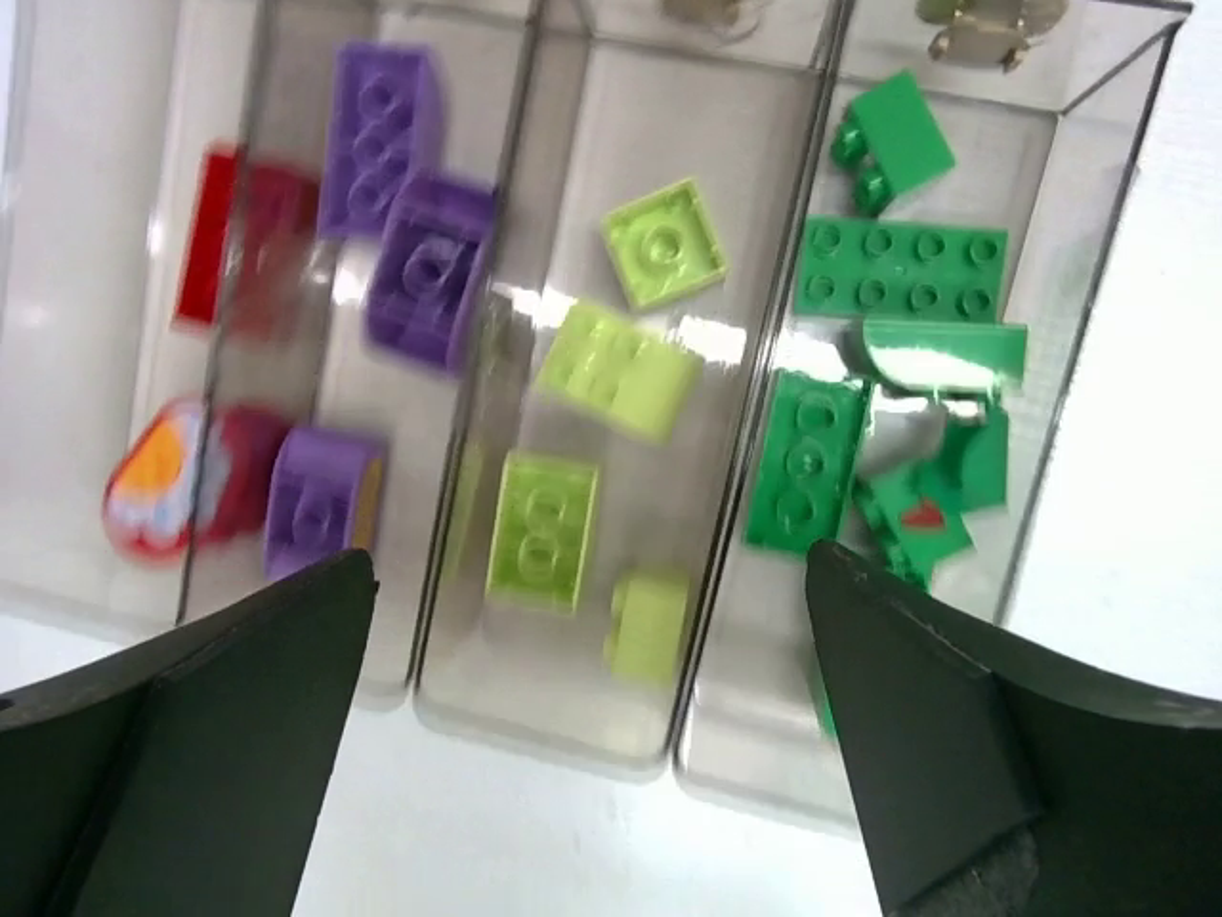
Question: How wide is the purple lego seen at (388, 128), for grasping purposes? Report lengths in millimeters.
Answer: Approx. 36 millimetres

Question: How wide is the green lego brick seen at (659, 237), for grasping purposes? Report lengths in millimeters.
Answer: Approx. 32 millimetres

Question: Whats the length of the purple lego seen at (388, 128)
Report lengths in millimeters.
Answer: Approx. 62 millimetres

